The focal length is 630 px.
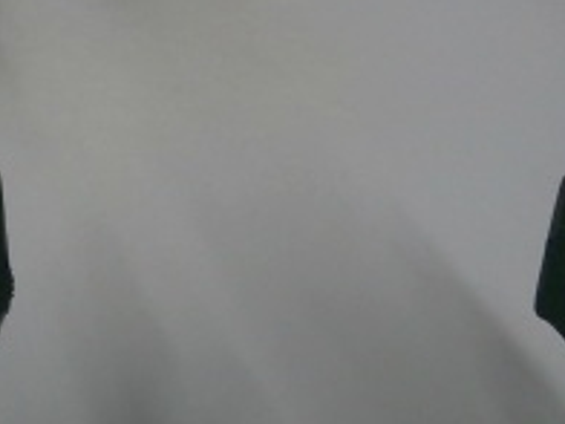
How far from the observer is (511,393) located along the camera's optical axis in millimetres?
166

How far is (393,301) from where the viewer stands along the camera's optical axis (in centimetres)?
17.7

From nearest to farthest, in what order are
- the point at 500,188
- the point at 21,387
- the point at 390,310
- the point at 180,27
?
the point at 21,387 < the point at 390,310 < the point at 500,188 < the point at 180,27

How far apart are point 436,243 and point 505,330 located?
0.029m

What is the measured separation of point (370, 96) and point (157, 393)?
0.404ft

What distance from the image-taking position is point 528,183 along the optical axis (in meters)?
0.206

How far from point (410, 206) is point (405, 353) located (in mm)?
47

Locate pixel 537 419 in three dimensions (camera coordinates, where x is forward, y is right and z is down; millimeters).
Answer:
(163, 61, 50)

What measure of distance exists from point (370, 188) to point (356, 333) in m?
0.048

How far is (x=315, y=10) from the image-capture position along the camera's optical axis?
24.3 centimetres

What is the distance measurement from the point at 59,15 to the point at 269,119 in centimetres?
9.3

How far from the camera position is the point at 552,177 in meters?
0.208

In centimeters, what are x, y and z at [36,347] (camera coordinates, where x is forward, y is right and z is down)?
(15.7, -6.3, 3.5)

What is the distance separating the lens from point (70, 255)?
6.77 inches

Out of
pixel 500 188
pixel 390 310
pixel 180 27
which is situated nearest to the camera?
pixel 390 310

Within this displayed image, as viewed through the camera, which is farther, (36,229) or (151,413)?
(36,229)

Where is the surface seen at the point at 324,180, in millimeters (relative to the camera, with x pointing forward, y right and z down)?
(197, 12, -10)

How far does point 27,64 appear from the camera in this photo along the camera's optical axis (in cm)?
21.0

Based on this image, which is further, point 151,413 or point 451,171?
point 451,171

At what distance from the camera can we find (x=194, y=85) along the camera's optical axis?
0.213 metres

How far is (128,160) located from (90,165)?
0.012m

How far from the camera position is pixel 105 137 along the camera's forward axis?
19.7cm

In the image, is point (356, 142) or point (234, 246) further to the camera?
point (356, 142)
